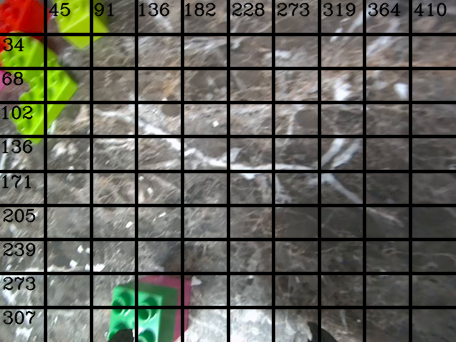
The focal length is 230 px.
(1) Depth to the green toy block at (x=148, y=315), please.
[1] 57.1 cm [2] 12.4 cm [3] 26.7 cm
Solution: 2
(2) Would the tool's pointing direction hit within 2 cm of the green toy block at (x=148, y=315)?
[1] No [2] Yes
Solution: 1
